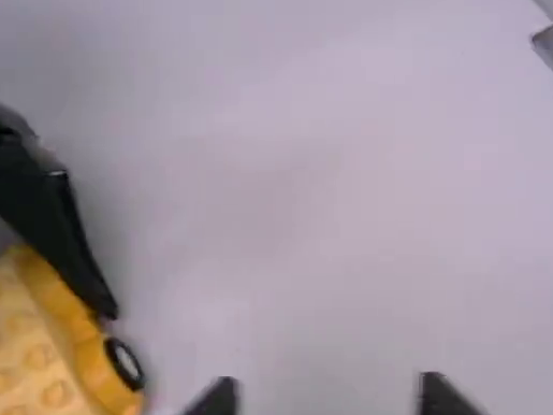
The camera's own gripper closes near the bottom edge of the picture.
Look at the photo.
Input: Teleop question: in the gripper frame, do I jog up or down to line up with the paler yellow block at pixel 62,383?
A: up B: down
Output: B
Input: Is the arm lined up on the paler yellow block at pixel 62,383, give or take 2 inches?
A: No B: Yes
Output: A
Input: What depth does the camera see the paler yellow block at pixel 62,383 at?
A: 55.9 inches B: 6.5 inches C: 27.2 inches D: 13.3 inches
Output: B
